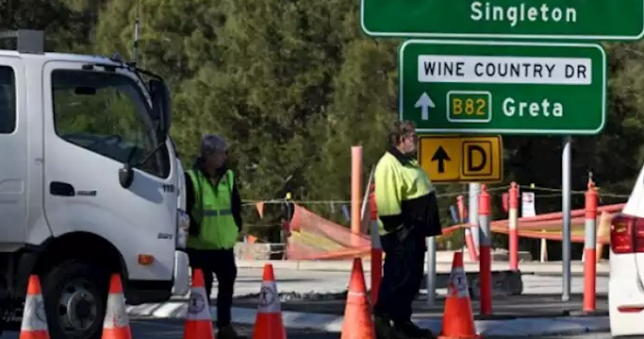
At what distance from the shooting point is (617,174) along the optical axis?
5184 centimetres

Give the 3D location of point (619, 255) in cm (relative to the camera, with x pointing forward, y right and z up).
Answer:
(1140, 160, -46)

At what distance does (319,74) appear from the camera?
59237 mm

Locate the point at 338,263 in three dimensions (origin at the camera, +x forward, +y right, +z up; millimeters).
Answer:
(38610, 307, -1701)

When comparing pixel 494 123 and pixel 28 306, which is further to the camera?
pixel 494 123

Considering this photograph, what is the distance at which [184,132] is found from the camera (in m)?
58.2

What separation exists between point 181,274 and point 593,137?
1189 inches

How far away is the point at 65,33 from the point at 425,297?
30.6 metres

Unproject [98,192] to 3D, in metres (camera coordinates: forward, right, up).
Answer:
(17.26, -1.79, -0.18)

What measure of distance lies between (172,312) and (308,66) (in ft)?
120

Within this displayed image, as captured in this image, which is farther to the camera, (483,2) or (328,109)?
(328,109)

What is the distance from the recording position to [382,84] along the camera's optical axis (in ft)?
172

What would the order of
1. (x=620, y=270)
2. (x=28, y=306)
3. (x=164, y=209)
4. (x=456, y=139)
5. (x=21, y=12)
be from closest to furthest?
(x=620, y=270), (x=28, y=306), (x=164, y=209), (x=456, y=139), (x=21, y=12)

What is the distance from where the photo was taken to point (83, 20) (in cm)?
6262

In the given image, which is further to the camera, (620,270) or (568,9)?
(568,9)

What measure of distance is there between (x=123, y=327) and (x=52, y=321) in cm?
189

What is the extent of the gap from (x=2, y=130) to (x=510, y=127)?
6.49 metres

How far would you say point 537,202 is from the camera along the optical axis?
48.1m

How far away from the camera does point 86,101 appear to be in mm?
17341

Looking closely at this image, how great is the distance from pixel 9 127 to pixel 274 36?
42.8m

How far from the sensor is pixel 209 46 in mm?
69343

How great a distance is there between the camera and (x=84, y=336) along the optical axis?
17406mm

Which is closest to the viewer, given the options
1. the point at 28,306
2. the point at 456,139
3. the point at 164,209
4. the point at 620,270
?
the point at 620,270
